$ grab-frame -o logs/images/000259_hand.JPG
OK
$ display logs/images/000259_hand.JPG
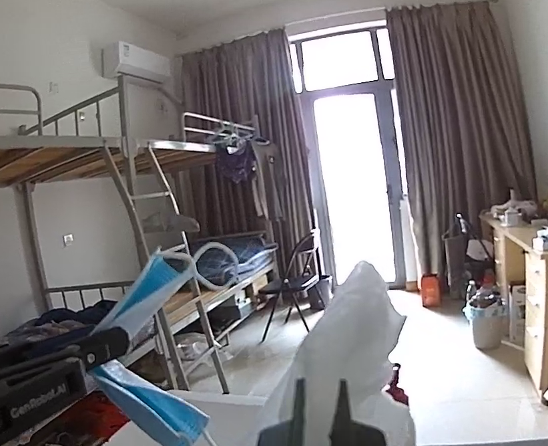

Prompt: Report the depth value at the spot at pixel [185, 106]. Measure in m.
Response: 4.2

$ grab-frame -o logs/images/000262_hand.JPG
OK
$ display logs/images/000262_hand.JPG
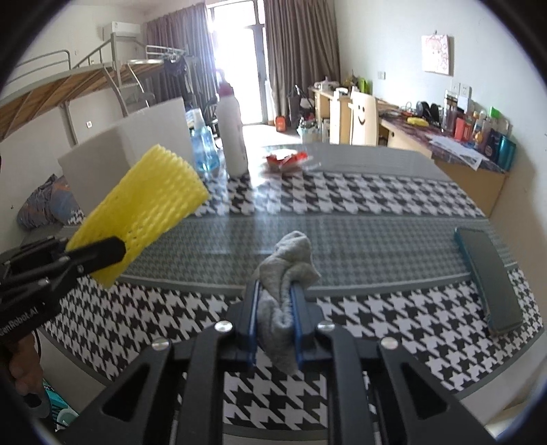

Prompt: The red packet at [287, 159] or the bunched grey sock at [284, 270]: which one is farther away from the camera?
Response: red packet

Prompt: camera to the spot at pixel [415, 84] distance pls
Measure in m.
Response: 1.0

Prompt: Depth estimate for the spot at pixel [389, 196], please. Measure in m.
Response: 0.3

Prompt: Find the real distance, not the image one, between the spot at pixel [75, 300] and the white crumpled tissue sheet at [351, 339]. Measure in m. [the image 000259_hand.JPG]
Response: 2.8

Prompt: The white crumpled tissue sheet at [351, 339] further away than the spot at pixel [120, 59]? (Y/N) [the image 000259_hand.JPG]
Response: N.

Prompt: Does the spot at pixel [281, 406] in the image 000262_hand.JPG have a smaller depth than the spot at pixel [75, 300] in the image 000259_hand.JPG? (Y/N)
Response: Y.

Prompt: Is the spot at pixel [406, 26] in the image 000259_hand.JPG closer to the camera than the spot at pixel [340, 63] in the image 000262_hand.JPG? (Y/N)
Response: N.

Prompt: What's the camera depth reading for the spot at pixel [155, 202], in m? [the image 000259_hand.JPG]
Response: 3.2

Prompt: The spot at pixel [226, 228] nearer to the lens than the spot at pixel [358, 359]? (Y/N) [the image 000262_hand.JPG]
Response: N.

